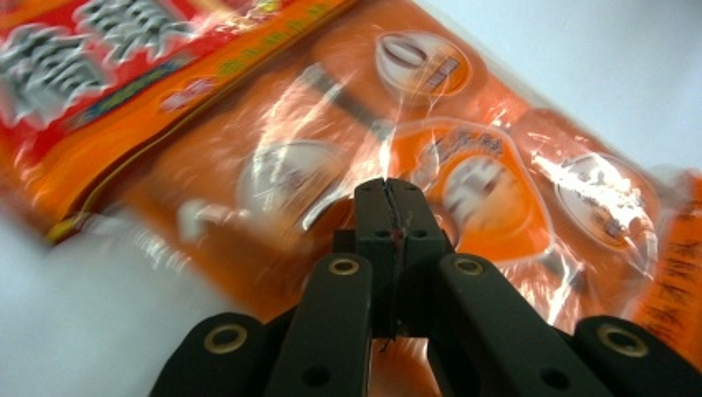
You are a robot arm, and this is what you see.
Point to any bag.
(489,157)
